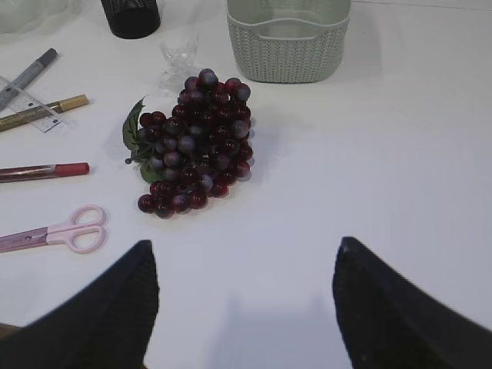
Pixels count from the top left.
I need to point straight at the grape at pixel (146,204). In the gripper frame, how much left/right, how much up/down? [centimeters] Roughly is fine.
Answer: left: 9 / down: 12
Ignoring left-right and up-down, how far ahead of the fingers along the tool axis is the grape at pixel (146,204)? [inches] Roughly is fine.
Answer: 9
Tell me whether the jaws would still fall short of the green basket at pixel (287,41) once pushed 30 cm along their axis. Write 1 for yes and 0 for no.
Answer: 1
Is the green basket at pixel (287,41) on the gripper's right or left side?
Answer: right
